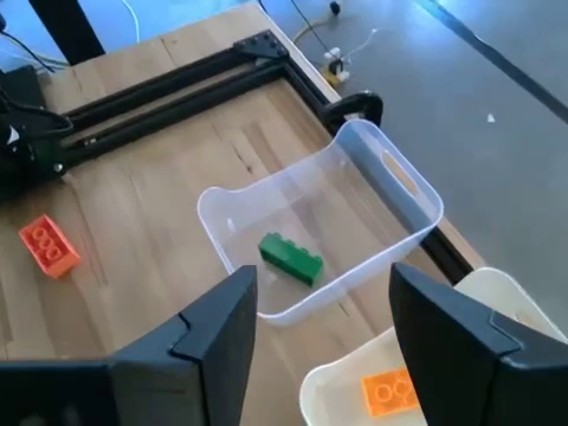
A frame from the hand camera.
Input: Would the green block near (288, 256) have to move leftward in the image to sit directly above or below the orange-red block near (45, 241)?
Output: yes
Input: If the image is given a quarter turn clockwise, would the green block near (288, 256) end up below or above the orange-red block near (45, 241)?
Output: below
